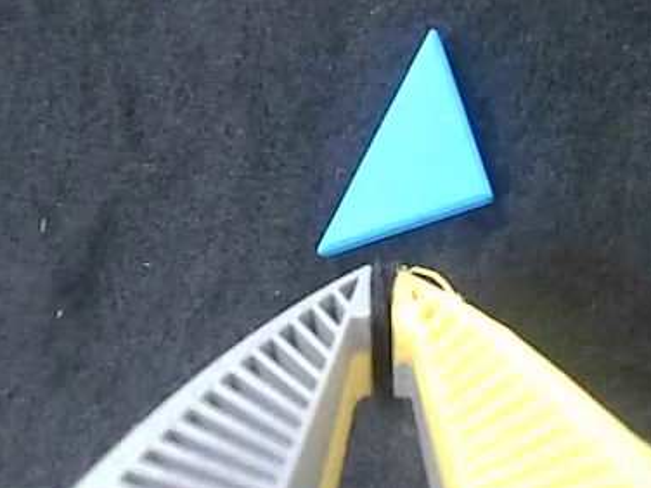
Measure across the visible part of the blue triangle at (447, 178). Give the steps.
Real size ≈ 2.4 cm
Opposite edges: (373, 140), (490, 201)
Apparent size = √((490 − 373)² + (201 − 140)²) = 132 px
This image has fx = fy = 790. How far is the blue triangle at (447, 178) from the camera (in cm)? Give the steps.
Depth = focal length × real size / apparent size = 790 × 2.4 / 132 = 14.4 cm
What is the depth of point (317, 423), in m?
0.10
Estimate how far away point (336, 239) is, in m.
0.14
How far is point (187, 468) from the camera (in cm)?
8.7
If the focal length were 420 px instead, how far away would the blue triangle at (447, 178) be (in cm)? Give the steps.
Depth = focal length × real size / apparent size = 420 × 2.4 / 132 = 7.6 cm
